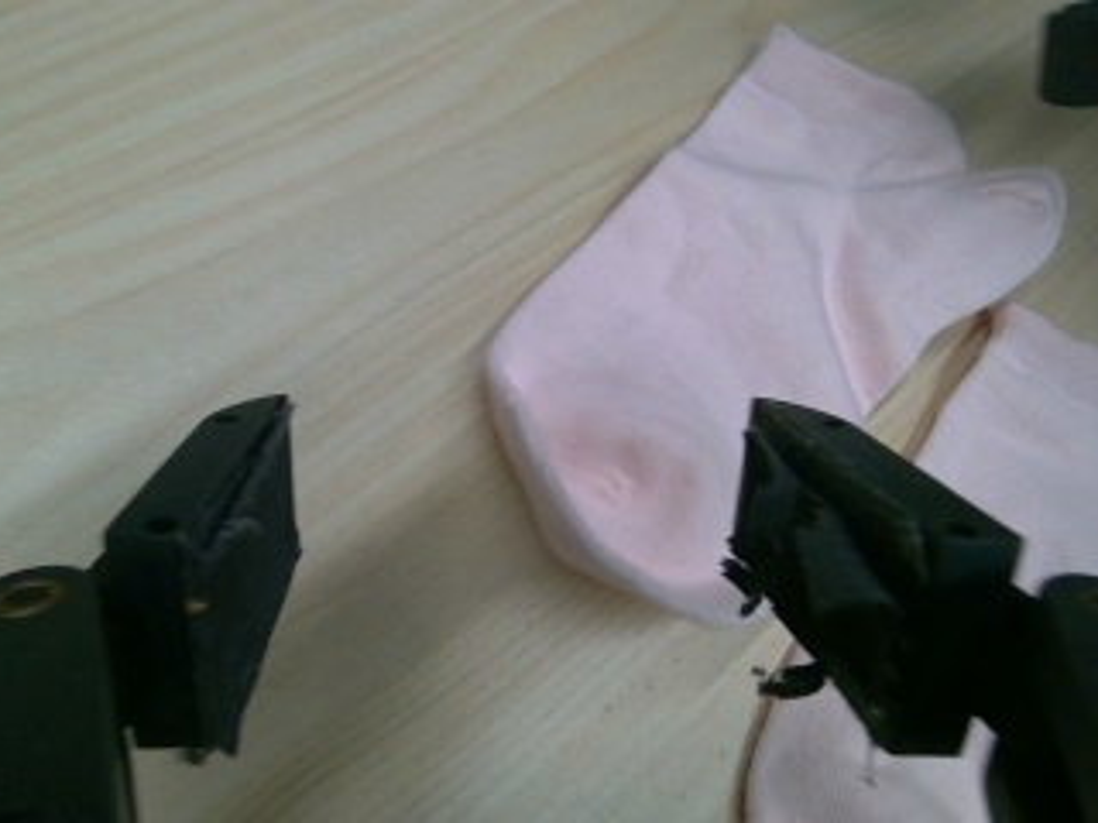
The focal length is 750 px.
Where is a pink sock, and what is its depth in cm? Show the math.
Position in the image: (808, 241)
Opposite edges: (622, 207), (862, 413)
Size in pixels = sqrt((862 - 622)^2 + (413 - 207)^2) = 316 px
Physical size: about 7.6 cm
Distance = focal length * physical size / size in pixels = 750 * 7.6 / 316 = 18.0 cm
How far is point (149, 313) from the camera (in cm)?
14.4
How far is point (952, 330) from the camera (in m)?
0.194
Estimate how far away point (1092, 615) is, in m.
0.063
